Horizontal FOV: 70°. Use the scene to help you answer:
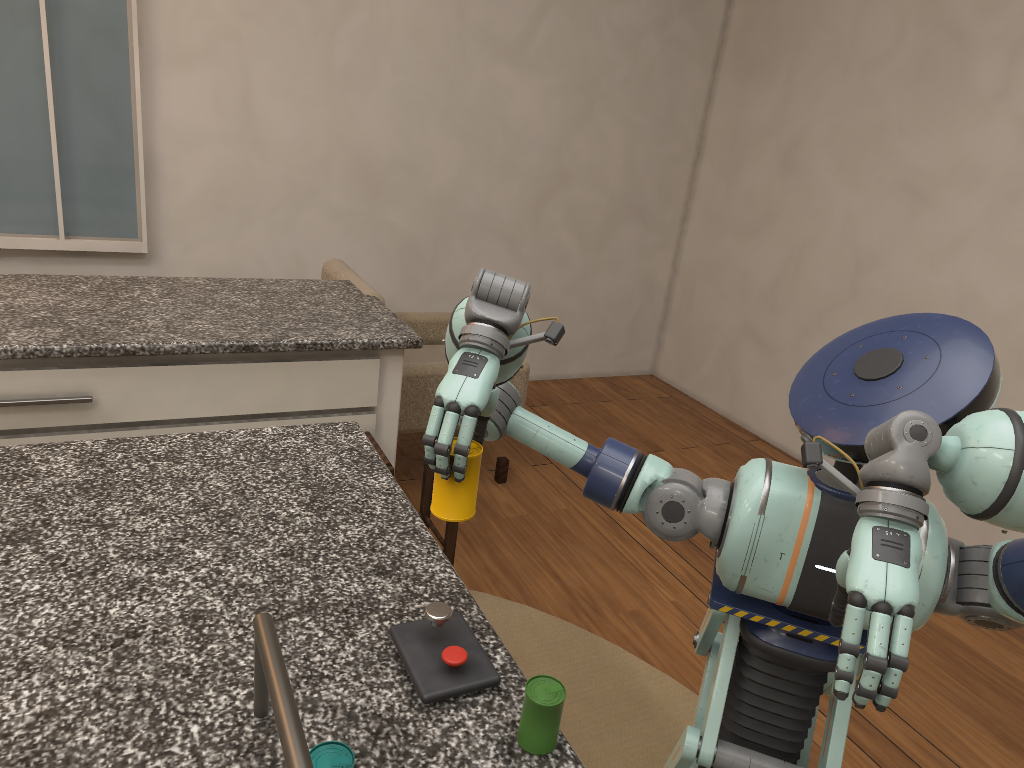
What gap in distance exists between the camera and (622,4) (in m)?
4.46

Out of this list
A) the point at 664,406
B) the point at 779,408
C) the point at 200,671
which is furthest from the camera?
the point at 664,406

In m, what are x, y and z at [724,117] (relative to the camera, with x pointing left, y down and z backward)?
(-1.429, -1.792, -4.878)

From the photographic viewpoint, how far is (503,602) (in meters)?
2.77

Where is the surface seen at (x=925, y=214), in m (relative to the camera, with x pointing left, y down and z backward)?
(-2.099, -0.860, -3.681)

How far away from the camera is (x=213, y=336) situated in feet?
7.56

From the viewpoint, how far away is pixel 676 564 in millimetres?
3192

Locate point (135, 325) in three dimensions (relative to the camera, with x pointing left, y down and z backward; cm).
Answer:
(119.7, -18.6, -230.5)

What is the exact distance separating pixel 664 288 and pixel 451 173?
1.92 metres

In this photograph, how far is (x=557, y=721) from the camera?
1.00m

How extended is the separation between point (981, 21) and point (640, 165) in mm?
2042

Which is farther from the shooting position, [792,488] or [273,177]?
[273,177]

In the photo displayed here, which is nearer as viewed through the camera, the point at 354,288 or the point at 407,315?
the point at 354,288

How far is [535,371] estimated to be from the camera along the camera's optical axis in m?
5.18

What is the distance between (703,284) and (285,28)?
3.10m

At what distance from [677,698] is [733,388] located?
2868mm

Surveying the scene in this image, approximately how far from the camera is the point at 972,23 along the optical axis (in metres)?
3.44

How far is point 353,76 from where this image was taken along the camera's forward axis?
3.92 m

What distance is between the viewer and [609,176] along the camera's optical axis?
4861mm

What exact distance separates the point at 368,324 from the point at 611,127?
2.81m

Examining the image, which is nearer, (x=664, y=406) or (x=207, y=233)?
(x=207, y=233)

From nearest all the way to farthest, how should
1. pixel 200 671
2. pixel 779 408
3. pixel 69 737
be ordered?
pixel 69 737, pixel 200 671, pixel 779 408

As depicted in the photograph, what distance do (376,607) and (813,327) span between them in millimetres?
3745
